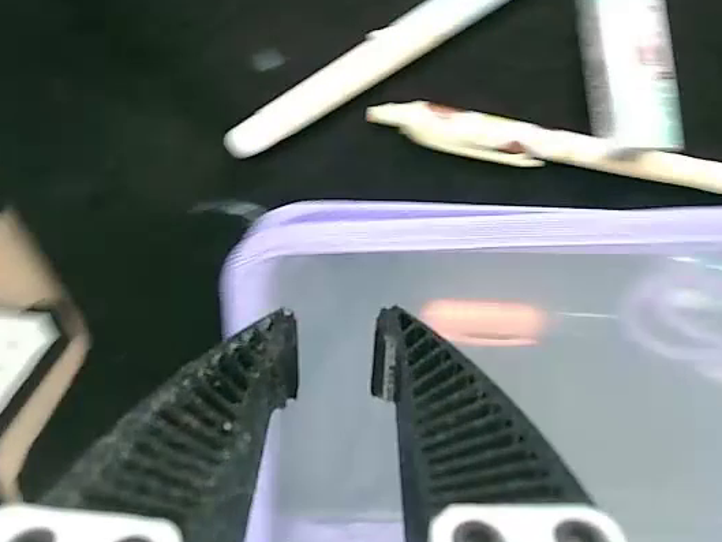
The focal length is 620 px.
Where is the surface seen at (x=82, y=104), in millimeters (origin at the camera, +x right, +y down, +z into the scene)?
(-98, -58, 213)

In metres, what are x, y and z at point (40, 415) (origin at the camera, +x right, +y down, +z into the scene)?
(-0.116, 0.052, 0.223)

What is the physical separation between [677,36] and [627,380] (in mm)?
127

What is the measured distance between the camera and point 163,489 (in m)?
0.086

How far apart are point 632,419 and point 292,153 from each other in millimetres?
160

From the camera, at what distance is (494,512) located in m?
0.080

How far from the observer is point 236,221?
0.222 meters

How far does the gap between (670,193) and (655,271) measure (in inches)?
1.14

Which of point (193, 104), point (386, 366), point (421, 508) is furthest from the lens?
point (193, 104)

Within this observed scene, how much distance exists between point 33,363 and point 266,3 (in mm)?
153

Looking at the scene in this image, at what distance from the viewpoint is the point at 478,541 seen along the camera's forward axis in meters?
0.079

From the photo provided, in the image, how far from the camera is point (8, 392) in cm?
22.1

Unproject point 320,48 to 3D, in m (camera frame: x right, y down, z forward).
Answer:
(-0.015, -0.079, 0.217)

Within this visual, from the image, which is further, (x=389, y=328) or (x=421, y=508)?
(x=389, y=328)

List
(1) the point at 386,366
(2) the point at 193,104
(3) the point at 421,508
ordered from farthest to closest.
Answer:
(2) the point at 193,104 > (1) the point at 386,366 > (3) the point at 421,508

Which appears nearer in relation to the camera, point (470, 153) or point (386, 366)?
point (386, 366)

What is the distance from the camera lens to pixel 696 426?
0.242 m

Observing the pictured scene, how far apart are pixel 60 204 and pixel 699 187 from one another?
23.0 cm

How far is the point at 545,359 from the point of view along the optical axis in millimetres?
234

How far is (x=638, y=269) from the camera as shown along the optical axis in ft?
0.762

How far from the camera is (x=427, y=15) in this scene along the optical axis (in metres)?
0.213

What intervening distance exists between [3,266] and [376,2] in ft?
0.531

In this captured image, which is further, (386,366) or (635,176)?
(635,176)
